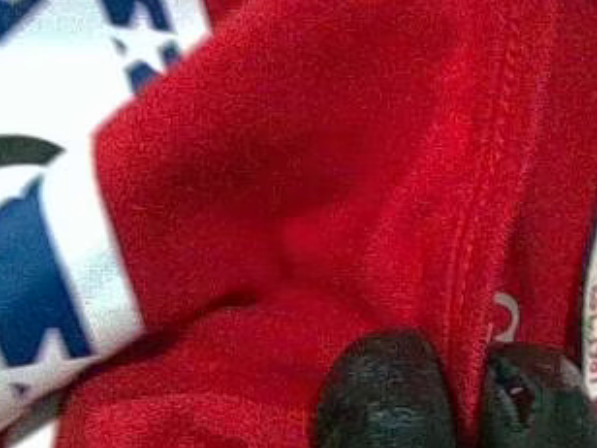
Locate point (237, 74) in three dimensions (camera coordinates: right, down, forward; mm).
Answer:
(-8, -19, 106)

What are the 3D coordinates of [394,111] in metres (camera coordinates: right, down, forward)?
(0.013, -0.015, 0.111)

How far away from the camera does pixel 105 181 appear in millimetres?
106

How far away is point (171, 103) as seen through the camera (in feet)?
0.35

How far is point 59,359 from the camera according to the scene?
0.357ft

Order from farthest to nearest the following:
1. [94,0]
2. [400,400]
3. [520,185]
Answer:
[94,0] → [520,185] → [400,400]

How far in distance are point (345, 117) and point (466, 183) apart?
0.064 feet

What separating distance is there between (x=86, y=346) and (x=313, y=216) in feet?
0.12

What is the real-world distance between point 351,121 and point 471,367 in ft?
0.13

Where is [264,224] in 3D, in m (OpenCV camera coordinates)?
(-0.005, 0.000, 0.113)

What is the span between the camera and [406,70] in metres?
0.11

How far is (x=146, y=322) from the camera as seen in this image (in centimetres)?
11.0

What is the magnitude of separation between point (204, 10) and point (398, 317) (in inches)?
2.35

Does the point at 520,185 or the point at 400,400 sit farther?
the point at 520,185

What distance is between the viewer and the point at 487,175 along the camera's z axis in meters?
0.10

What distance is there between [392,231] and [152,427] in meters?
0.04

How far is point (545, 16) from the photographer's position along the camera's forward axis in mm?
102

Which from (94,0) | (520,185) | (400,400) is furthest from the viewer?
(94,0)

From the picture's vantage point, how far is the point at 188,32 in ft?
0.43

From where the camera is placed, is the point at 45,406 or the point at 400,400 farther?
the point at 45,406

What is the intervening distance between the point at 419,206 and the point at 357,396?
3.9 cm

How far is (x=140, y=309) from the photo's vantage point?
0.11m
